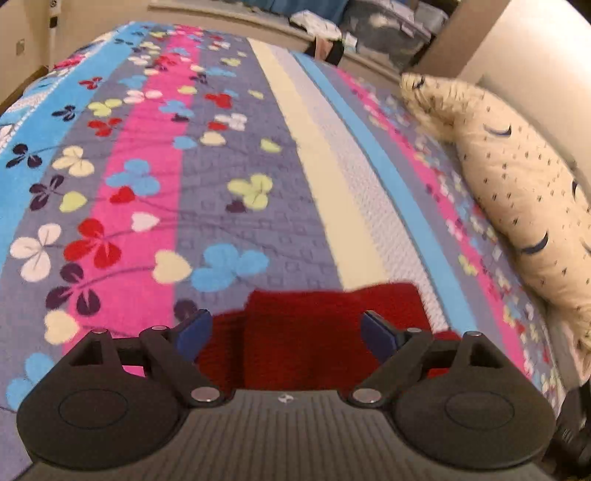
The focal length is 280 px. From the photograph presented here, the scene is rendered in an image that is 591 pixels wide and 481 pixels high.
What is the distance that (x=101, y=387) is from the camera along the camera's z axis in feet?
0.17

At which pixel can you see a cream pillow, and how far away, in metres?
[516, 185], 0.689 metres

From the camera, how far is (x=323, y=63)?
42.76 inches

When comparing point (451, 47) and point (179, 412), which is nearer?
point (179, 412)

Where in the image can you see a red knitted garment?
(314, 332)

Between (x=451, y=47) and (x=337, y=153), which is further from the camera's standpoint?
(x=451, y=47)

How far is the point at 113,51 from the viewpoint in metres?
0.49

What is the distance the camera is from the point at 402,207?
0.54m

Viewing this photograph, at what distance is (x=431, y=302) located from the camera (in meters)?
0.40

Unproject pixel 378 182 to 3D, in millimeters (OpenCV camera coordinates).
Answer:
(194, -140, 556)

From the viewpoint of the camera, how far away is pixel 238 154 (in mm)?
417

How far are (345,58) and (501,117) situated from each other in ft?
3.75

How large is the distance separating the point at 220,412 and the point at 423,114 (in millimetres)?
1441

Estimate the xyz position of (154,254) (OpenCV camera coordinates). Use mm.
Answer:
(-141, 7, 267)

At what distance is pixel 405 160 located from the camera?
0.73 meters

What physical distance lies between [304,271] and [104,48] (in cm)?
81.4

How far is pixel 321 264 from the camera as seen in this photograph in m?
0.35

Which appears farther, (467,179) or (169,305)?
(467,179)

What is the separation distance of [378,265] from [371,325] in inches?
11.02
